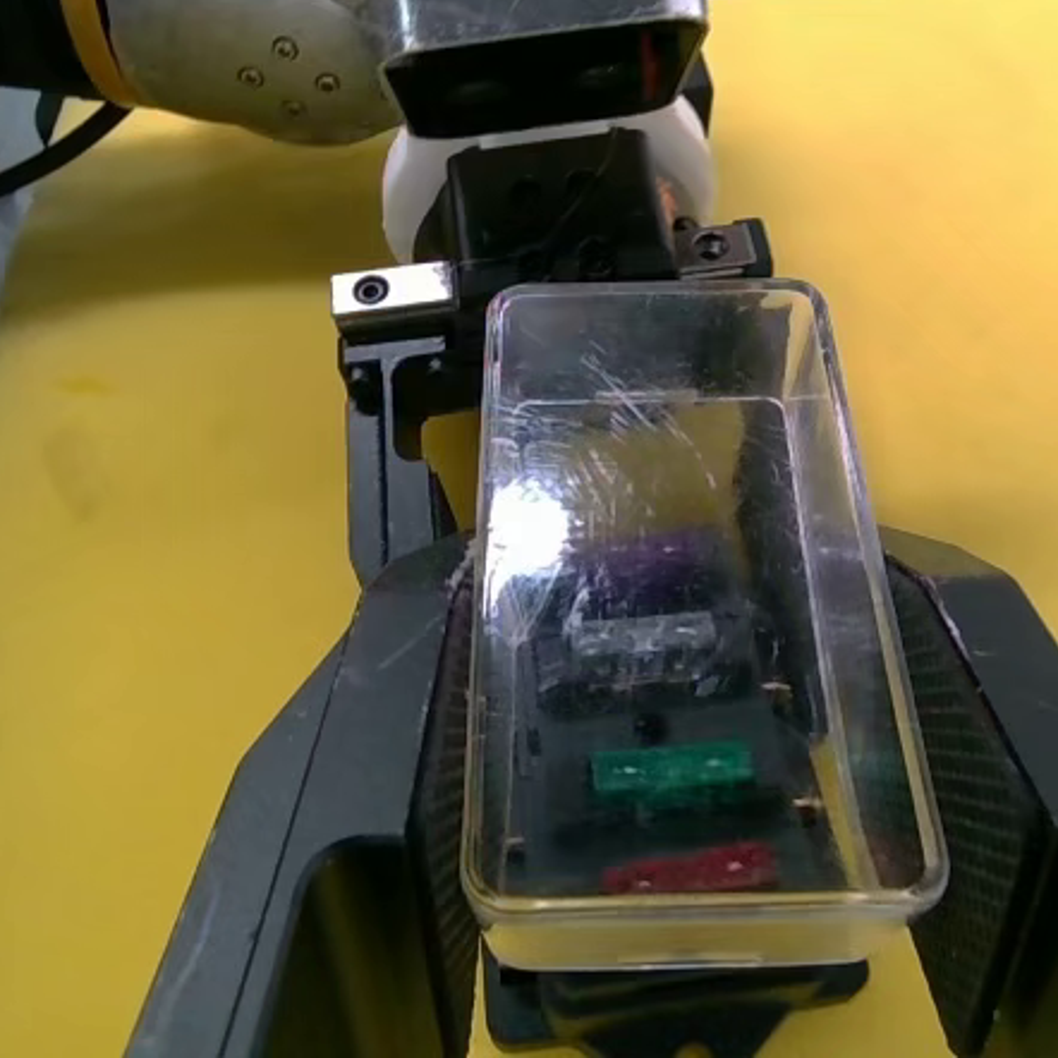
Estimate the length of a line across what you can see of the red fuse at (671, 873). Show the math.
Physical span: about 1.3 cm
Edges: (603, 880), (774, 863)
Span in the image = sqrt((774 - 603)^2 + (880 - 863)^2) = 172 px
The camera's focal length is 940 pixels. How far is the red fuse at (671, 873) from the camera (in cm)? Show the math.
Distance = focal length * physical span / span in the image = 940 * 1.3 / 172 = 7.1 cm
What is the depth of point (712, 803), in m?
0.07
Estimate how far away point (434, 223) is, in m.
0.17
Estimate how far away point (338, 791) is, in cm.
6.2
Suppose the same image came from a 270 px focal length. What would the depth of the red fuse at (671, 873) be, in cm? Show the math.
Distance = focal length * physical span / span in the image = 270 * 1.3 / 172 = 2.0 cm
